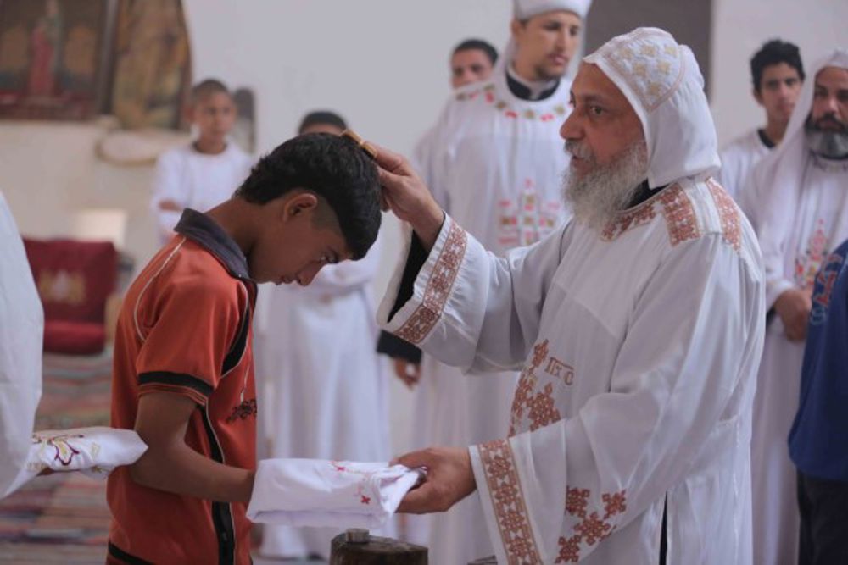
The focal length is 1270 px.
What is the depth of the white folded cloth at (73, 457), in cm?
212.9
